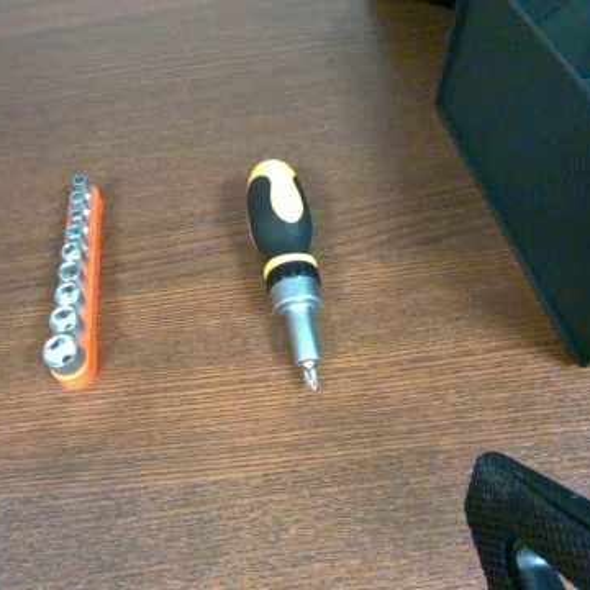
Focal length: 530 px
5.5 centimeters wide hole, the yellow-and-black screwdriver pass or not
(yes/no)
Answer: Yes
